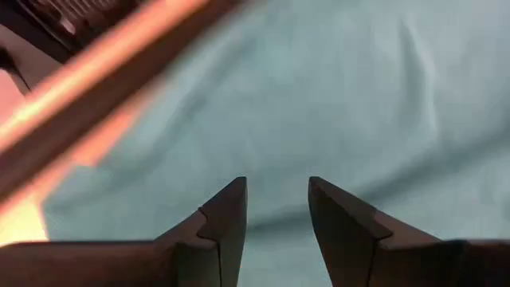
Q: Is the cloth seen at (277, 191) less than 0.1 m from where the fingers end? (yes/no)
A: Yes.
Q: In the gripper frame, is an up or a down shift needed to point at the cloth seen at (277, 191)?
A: Down.
